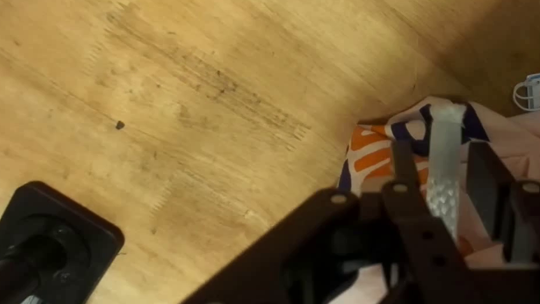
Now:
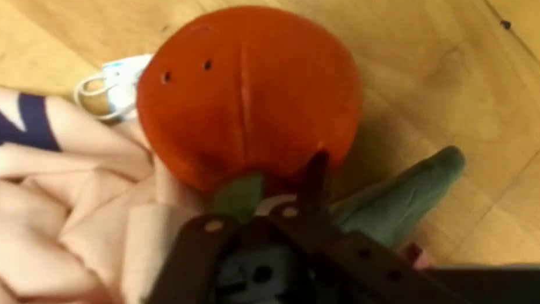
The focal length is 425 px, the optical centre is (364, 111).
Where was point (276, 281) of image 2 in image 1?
on the gripper
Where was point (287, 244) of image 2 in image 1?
on the gripper
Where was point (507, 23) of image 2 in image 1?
out of view
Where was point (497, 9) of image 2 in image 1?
out of view
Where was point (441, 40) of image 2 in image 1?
out of view
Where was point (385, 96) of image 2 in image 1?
out of view
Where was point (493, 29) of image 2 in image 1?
out of view
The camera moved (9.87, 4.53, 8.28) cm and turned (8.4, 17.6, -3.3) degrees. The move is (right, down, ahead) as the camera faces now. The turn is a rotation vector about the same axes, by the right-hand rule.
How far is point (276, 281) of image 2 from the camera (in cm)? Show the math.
Match in image 1: it moves with the camera, so can't triangulate
Depth by eye ≈ 11.4 cm
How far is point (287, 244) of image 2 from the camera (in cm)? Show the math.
Match in image 1: it moves with the camera, so can't triangulate
Depth by eye ≈ 10.6 cm
